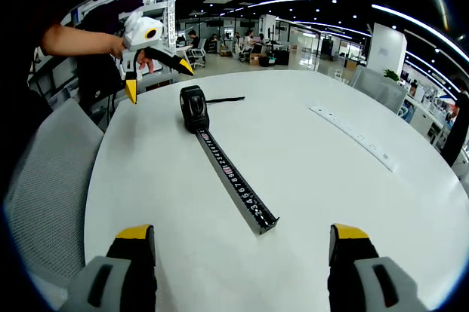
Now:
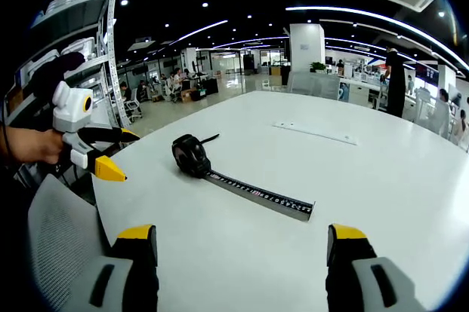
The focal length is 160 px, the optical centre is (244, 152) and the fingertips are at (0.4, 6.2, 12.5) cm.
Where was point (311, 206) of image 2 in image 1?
[274, 220]
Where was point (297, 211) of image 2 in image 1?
[252, 216]
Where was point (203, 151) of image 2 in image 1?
[203, 106]
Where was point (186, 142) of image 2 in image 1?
[189, 92]
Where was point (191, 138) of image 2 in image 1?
[196, 89]
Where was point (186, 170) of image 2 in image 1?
[185, 121]
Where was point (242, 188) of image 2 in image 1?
[219, 158]
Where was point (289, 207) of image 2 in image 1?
[248, 206]
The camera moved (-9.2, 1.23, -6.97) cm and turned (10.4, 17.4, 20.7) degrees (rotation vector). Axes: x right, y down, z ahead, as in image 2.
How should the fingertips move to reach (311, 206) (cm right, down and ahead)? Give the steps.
In image 1: (274, 220)
Lens distortion: too large to triangulate
Depth by eye ≈ 22.9 cm
Right of the camera ≈ 10.8 cm
Down from the camera ≈ 8.5 cm
From the fingertips = (right, down, depth) − fingertips = (10.8, 8.5, 22.9) − (0.4, 6.2, 12.5) = (10.4, 2.3, 10.4) cm
If I closed now, would that point be between the fingertips? no
